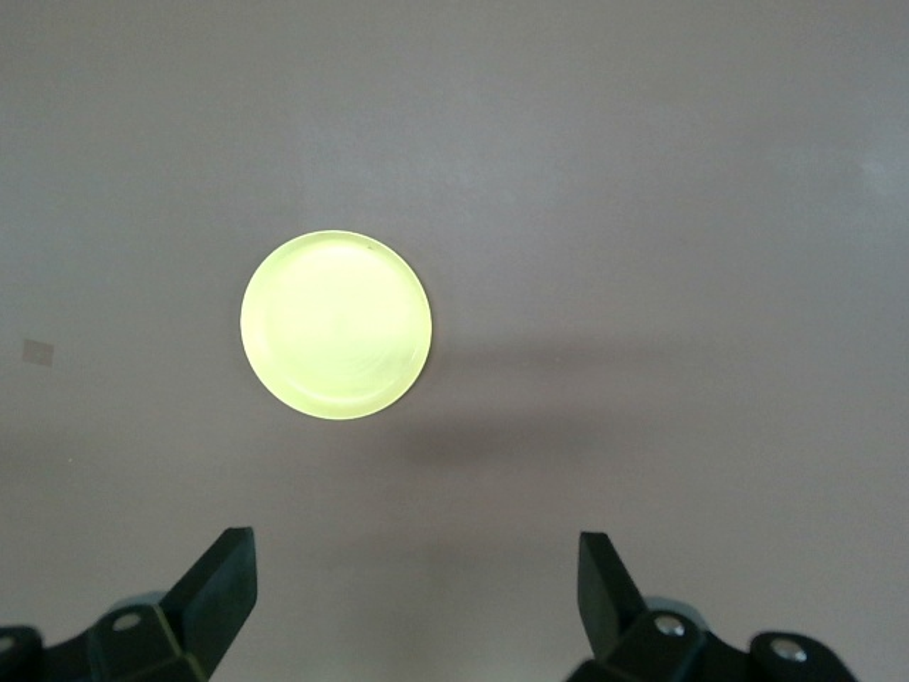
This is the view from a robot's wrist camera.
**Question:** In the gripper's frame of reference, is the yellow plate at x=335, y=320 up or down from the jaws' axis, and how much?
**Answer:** Up 0.04 m.

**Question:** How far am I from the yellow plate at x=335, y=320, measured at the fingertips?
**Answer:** 0.41 m.

